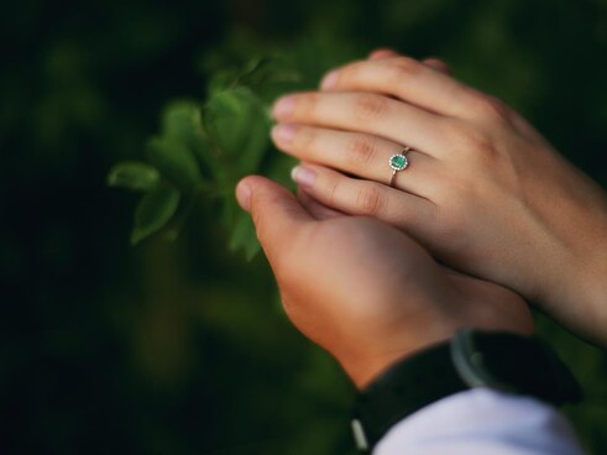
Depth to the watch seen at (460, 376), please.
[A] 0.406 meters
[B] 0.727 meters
A
